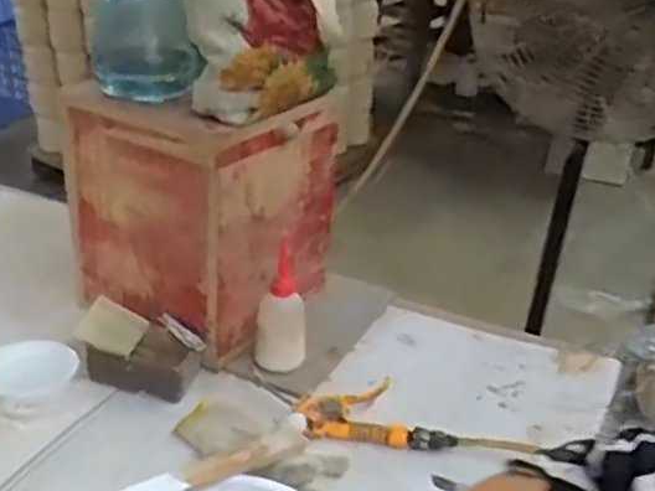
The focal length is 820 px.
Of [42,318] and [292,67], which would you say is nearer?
[292,67]

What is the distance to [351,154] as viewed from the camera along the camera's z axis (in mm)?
2956

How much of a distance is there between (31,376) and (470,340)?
0.581m

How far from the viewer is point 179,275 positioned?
99.9cm

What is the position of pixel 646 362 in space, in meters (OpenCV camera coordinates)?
(0.758, 0.282, 1.974)

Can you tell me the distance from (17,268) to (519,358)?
2.466 feet

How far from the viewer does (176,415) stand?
36.68 inches

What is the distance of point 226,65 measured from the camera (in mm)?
875

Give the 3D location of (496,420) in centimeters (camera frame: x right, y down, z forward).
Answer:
(20.4, 21.3, 98.8)

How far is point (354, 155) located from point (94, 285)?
1.957 meters

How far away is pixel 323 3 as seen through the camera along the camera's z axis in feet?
3.108

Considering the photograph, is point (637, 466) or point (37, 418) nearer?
point (637, 466)

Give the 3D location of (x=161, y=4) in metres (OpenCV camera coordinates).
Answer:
(-0.191, -0.274, 0.948)

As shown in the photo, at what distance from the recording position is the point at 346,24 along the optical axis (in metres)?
2.894

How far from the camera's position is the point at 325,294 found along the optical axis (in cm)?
113.4

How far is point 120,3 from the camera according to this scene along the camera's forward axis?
0.954 metres

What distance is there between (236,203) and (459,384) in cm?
36.3

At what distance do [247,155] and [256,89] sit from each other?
7.4cm

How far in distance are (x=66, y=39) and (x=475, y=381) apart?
2165mm

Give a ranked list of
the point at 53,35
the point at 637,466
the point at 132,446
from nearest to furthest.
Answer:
1. the point at 637,466
2. the point at 132,446
3. the point at 53,35

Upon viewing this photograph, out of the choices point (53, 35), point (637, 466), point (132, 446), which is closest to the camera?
point (637, 466)

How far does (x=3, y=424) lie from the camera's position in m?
0.880

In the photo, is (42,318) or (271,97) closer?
(271,97)
